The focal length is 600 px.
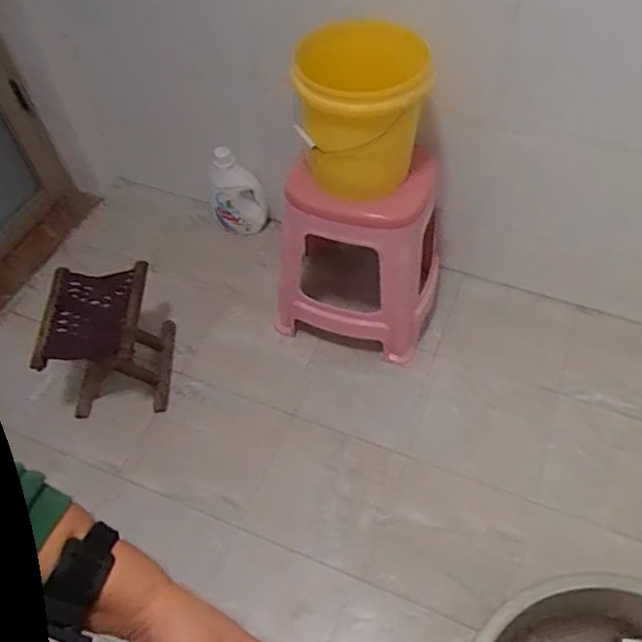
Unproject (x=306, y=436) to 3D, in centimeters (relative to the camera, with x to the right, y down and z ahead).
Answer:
(-3.3, 26.8, 138.9)

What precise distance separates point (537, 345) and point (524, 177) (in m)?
0.419

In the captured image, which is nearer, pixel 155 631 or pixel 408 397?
pixel 155 631

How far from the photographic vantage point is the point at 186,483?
133.3 cm

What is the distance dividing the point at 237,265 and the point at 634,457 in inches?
43.19

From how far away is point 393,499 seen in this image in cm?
129.3

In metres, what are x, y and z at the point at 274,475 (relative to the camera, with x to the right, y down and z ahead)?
(-0.105, 0.345, 1.337)

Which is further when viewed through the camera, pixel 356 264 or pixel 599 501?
pixel 356 264

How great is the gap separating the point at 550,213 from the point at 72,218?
4.255 ft

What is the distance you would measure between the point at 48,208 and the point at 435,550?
53.26 inches

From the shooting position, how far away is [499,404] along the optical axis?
1.435 metres

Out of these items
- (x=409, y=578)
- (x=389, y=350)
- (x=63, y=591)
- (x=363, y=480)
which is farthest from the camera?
(x=389, y=350)

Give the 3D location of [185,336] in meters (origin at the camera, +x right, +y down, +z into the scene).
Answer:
(-0.344, 0.040, 1.516)

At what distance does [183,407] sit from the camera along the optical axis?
56.35 inches

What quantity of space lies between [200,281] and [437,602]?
96.8 cm

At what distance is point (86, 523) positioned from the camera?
43.1cm

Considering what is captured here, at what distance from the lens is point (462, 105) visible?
1.314 metres

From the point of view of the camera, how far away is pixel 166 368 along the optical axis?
1.411m

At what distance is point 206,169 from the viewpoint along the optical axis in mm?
1603

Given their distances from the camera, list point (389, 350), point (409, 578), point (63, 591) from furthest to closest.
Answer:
point (389, 350)
point (409, 578)
point (63, 591)

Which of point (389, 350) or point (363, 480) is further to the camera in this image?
point (389, 350)

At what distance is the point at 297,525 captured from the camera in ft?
4.181

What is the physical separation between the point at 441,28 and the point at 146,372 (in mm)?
965
